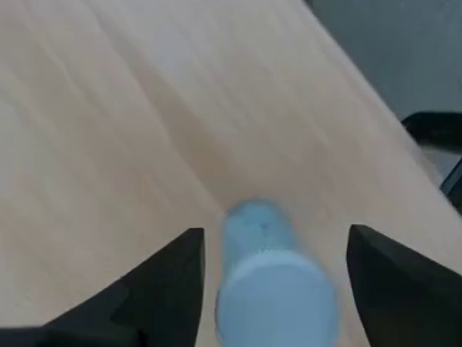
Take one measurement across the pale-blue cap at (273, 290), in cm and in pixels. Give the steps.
Physical size ≈ 2.3 cm
Edges: (219, 290), (334, 290)
Apparent size = 334 - 219 = 115 px
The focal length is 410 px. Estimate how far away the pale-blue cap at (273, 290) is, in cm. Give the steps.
Distance = focal length × physical size / apparent size = 410 × 2.3 / 115 = 8.2 cm
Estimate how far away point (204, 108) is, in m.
0.13
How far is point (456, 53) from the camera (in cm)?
99.9
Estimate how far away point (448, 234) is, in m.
0.14
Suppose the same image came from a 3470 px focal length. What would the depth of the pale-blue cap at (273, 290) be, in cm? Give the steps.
Distance = focal length × physical size / apparent size = 3470 × 2.3 / 115 = 69.4 cm
